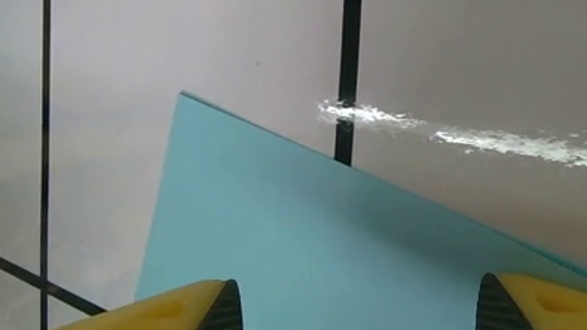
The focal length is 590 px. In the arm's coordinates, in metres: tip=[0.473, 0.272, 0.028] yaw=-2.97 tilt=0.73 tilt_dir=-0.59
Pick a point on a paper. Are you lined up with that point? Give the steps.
Paper: at (363, 280)
Spot straight below the gripper: (397, 286)
Error right in the picture ≈ -0.007 m
Error up in the picture ≈ 0.000 m
Picture right, in the arm's axes = (cos(yaw), sin(yaw)) = (cos(-2.97), sin(-2.97)) = (-0.985, -0.171)
Picture up, in the arm's axes = (-sin(yaw), cos(yaw)) = (0.171, -0.985)
Move = error right × picture right + error up × picture up = -0.007 × (-0.985, -0.171) + 0.000 × (0.171, -0.985) = (0.007, 0.001) m
Goal = tip + move = (0.473, 0.272) + (0.007, 0.001) = (0.480, 0.273) m
Length of the move = √(0.007² + 0.001²) = 0.007 m
Lined up (within 0.02 m)? 0.007 < 0.02, so yes
